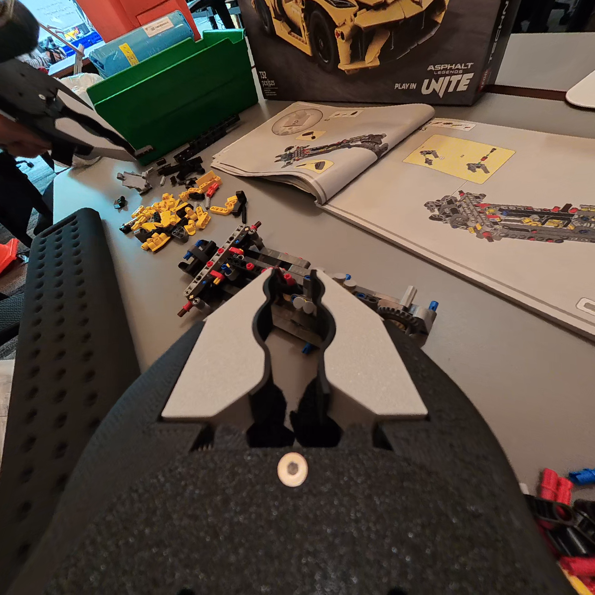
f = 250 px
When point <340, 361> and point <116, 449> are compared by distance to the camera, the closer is point <116, 449>.
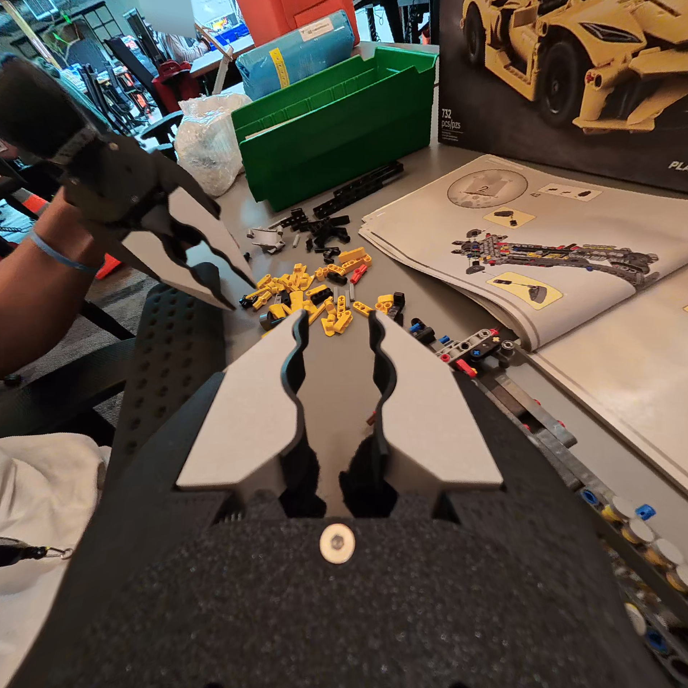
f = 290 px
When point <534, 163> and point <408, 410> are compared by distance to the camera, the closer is point <408, 410>.
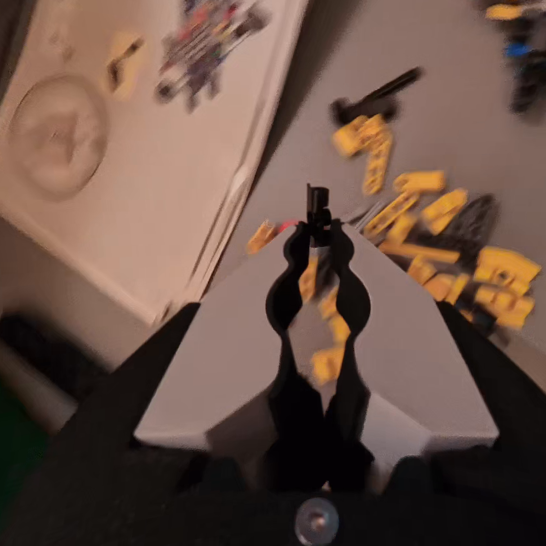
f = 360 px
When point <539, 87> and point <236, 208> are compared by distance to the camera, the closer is point <539, 87>.
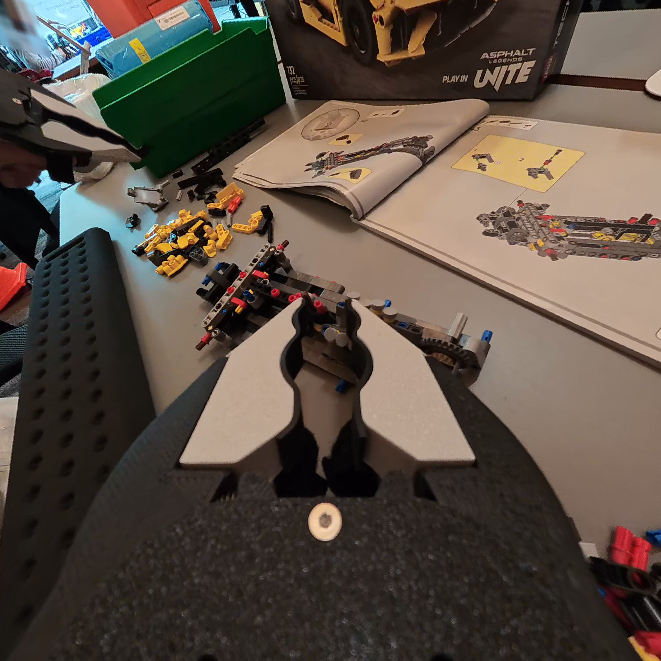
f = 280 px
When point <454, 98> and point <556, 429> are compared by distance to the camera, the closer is point <556, 429>.
